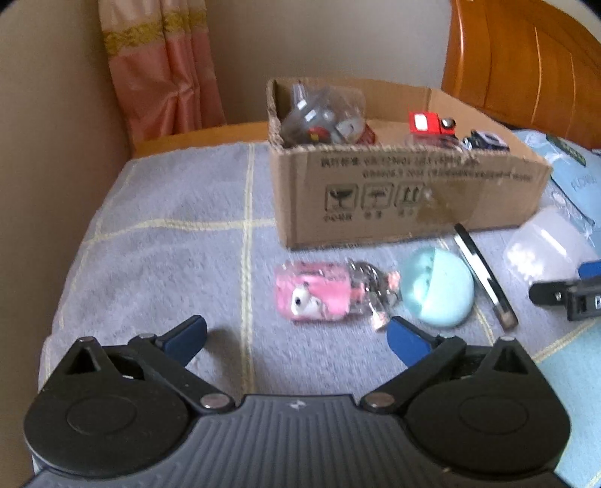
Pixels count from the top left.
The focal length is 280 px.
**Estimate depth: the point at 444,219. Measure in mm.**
192mm

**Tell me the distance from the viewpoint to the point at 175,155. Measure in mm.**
299mm

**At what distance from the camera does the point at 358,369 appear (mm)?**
138mm

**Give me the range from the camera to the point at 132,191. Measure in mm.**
249mm

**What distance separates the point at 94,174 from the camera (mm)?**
449mm

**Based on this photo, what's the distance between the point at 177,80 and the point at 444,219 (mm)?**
570mm

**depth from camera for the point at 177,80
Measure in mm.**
469mm

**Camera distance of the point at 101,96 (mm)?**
420mm

